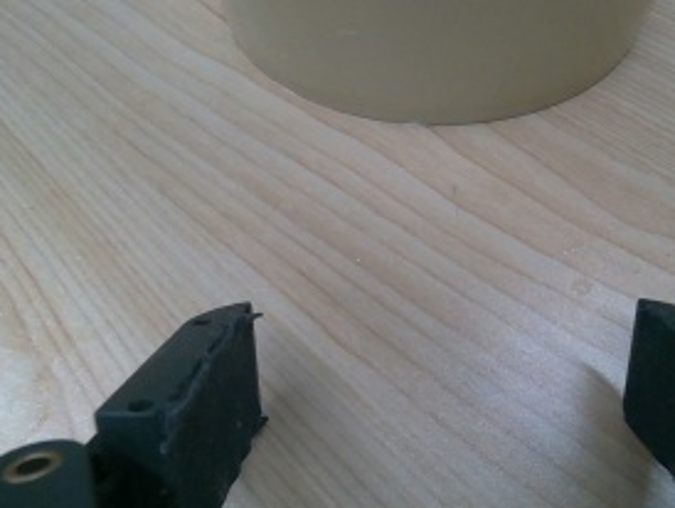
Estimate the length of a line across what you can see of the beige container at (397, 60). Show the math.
Real size ≈ 10.3 cm
Edge pixels: (252, 61), (619, 61)
Apparent size = 619 − 252 = 367 px
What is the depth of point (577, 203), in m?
0.130
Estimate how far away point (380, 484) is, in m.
0.098
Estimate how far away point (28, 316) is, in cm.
11.6
